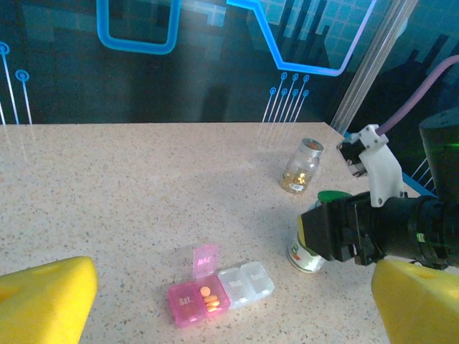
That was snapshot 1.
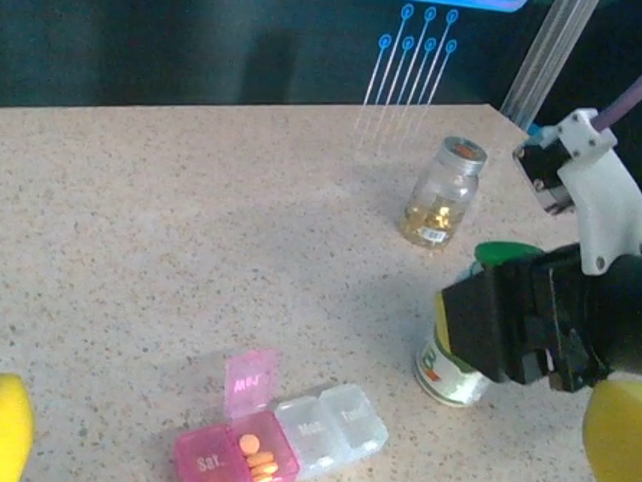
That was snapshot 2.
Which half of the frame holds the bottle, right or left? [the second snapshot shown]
right
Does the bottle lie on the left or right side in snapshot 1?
right
